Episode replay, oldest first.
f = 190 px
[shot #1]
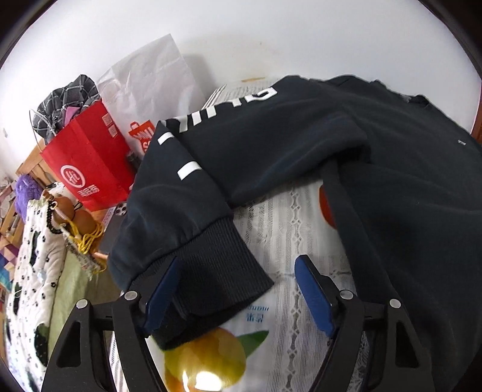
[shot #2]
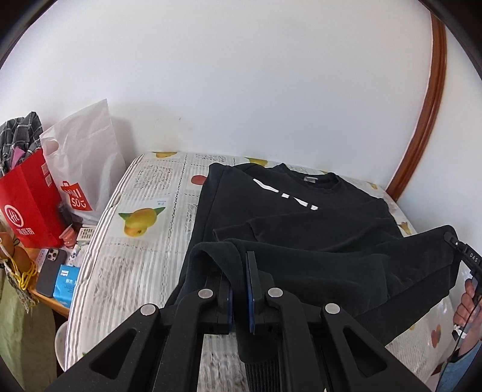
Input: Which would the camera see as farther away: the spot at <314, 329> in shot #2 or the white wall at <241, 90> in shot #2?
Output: white wall at <241, 90> in shot #2
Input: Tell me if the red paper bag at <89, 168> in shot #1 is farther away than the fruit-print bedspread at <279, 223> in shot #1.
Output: yes
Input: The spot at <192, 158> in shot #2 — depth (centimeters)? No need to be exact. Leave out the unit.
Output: 44
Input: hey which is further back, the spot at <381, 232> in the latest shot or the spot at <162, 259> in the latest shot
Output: spot at <381, 232> in the latest shot
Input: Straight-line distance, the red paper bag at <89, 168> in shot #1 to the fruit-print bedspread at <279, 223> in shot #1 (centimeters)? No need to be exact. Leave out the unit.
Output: 45
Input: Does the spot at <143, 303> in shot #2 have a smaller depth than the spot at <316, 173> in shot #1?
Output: no
